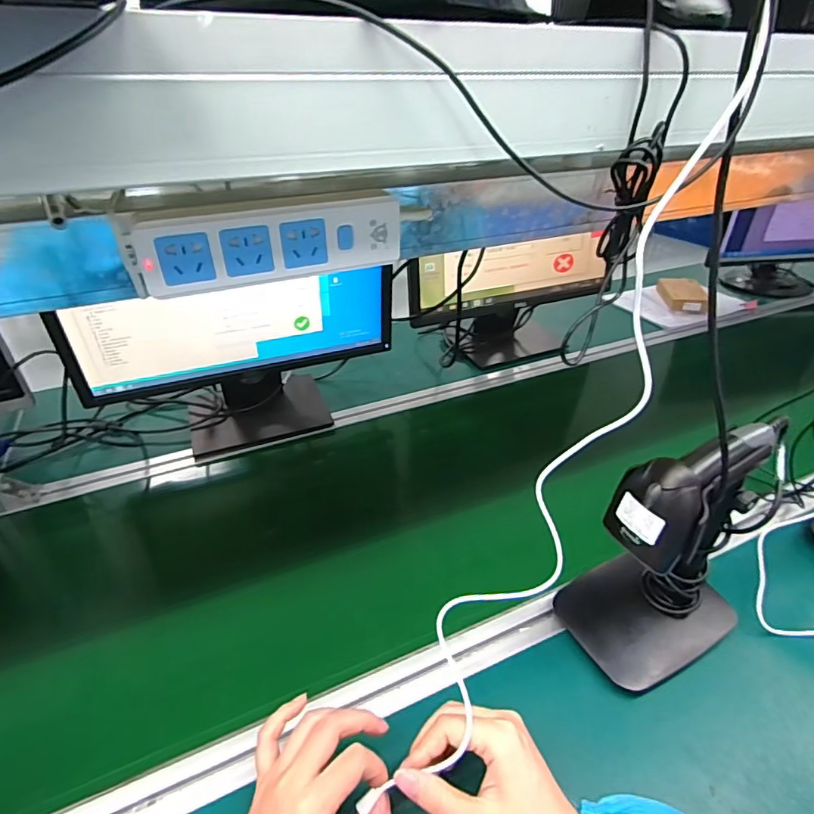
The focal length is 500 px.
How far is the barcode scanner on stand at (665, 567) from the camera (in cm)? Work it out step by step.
Edges: (782, 417), (627, 691)
Actual size ≈ 29.6 cm
Size in pixels = √((782 − 627)² + (691 − 417)²) = 315 px
Depth = focal length × actual size / size in pixels = 500 × 29.6 / 315 = 47.0 cm
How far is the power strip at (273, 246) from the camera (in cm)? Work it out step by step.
Edges: (122, 257), (399, 233)
Actual size ≈ 20.6 cm
Size in pixels = √((399 − 122)² + (257 − 233)²) = 278 px
Depth = focal length × actual size / size in pixels = 500 × 20.6 / 278 = 37.1 cm
